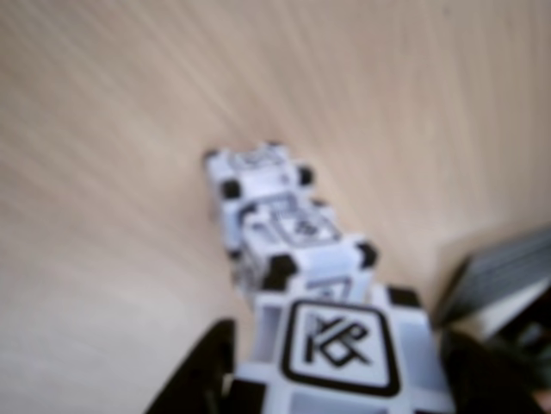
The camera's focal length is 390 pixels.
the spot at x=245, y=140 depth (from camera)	0.194 m.
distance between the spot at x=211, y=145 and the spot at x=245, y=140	0.017 m.
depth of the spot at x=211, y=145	0.190 m.
